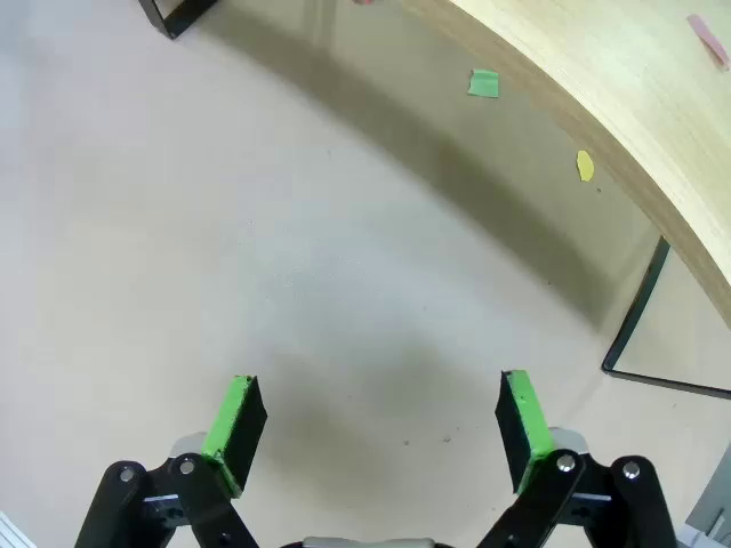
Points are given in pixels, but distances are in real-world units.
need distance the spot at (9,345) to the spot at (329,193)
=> 26.1 centimeters.
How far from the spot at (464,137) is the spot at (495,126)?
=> 2.6 centimeters.
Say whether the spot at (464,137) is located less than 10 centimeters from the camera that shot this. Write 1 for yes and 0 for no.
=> 0
